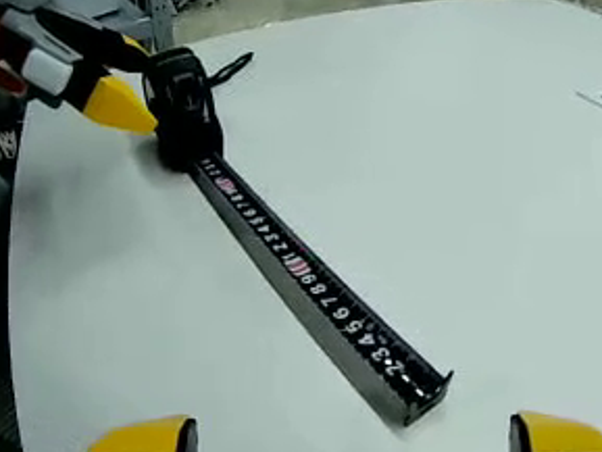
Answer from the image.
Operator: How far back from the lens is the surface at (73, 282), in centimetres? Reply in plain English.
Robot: Looking through the camera, the surface at (73, 282) is about 25.6 cm away.
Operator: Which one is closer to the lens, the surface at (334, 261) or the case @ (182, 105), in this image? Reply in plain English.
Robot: Between the surface at (334, 261) and the case @ (182, 105), the lens is nearest to the surface at (334, 261).
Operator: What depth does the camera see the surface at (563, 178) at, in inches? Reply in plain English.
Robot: Seen from the camera, the surface at (563, 178) lies at a depth of 11.8 in.
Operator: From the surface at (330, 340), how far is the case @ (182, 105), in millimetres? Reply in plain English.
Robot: The distance from the surface at (330, 340) to the case @ (182, 105) is 207 mm.
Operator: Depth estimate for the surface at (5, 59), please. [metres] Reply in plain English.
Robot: The surface at (5, 59) appears at a camera distance of 0.230 m.
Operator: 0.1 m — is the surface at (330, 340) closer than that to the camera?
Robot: no
